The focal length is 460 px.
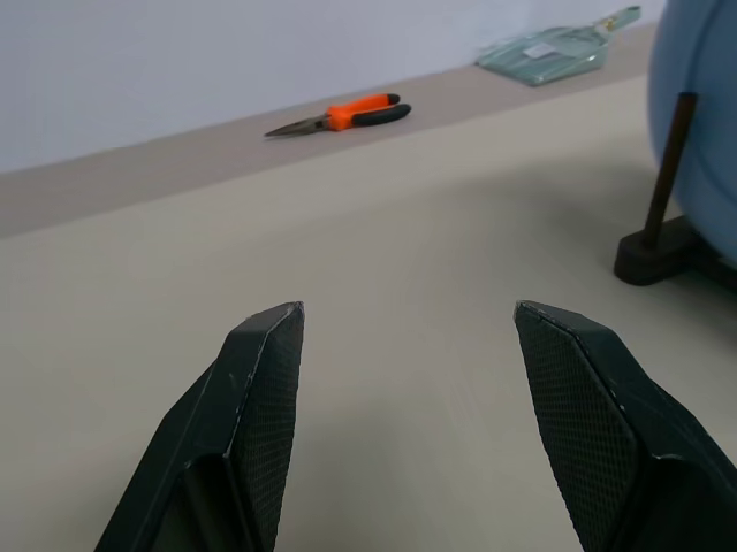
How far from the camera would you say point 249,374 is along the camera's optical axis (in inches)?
2.68

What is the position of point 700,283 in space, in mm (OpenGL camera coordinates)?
(170, -3, -230)

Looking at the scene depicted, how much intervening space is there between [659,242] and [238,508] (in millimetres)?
247

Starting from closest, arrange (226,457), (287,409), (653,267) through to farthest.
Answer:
(226,457) < (287,409) < (653,267)

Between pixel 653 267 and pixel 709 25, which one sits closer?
pixel 709 25

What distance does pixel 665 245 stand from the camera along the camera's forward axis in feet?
0.757

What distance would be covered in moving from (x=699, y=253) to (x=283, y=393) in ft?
0.784

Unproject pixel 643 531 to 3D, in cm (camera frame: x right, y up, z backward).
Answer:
(3.7, -3.5, -6.1)

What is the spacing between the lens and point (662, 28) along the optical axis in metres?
0.199

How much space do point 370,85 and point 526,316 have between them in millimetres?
573

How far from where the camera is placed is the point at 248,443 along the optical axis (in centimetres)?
6.4

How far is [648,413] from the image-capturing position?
2.43 inches

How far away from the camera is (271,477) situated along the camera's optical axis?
0.072m

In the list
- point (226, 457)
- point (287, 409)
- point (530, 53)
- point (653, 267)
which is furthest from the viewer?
point (530, 53)

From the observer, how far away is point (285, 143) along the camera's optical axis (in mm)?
484

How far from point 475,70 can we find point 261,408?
64.4 centimetres

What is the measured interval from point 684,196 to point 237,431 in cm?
23.5

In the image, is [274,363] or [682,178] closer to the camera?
[274,363]

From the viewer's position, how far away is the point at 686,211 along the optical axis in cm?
21.7

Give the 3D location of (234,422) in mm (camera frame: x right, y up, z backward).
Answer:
(-18, -20, -61)

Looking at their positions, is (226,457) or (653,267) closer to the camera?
(226,457)

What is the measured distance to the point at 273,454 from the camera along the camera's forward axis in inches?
2.89

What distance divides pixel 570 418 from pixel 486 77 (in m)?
0.588
